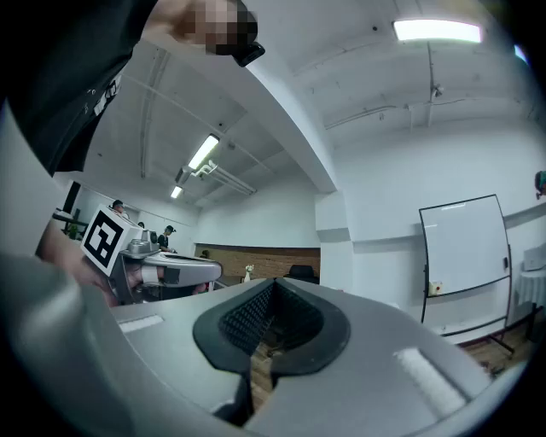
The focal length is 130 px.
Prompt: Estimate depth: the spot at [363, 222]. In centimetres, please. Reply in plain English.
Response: I'd say 141 cm.

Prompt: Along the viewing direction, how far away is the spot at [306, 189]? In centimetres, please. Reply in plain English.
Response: Looks like 218 cm.

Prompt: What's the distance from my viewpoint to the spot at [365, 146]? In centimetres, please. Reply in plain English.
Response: It's roughly 166 cm from the lens.

